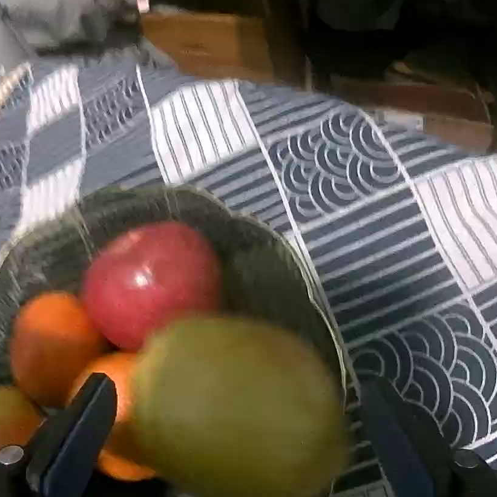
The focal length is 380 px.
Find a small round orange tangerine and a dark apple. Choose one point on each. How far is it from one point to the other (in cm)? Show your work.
Small round orange tangerine: at (55, 339), depth ≈ 17.5 cm
Dark apple: at (160, 273), depth ≈ 16.7 cm
Difference across the image ≈ 6.7 cm
Depth difference = 17.5 - 16.7 = 0.8 cm
Straight-line distance = sqrt(difference across the image^2 + depth difference^2) = sqrt(6.7^2 + 0.8^2) = 6.7 cm
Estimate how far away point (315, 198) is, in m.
0.217
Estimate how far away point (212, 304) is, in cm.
18.0
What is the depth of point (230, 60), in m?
0.674
